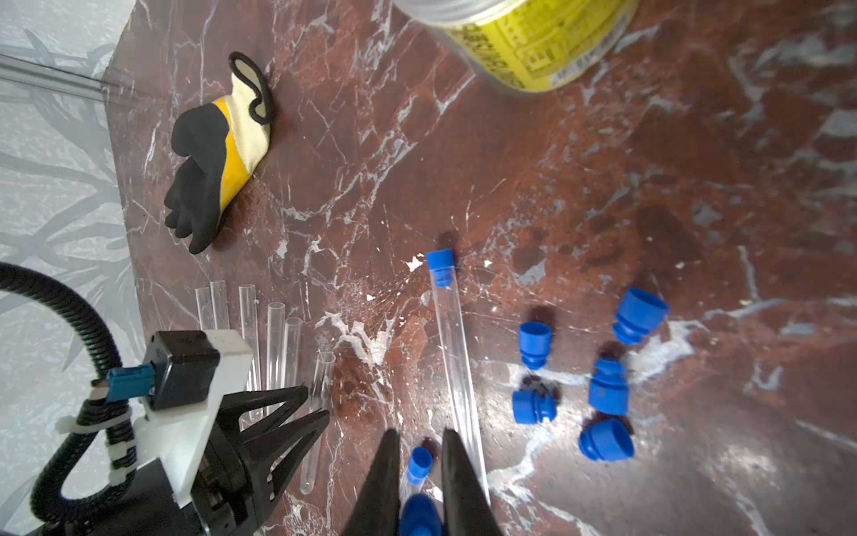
distance the blue stopper at pixel (641, 313) to the test tube at pixel (319, 399)	26.2 cm
less depth (the test tube at pixel (319, 399) vs the blue stopper at pixel (641, 313))	the blue stopper
the blue stopper at pixel (641, 313) long side	2.2 cm
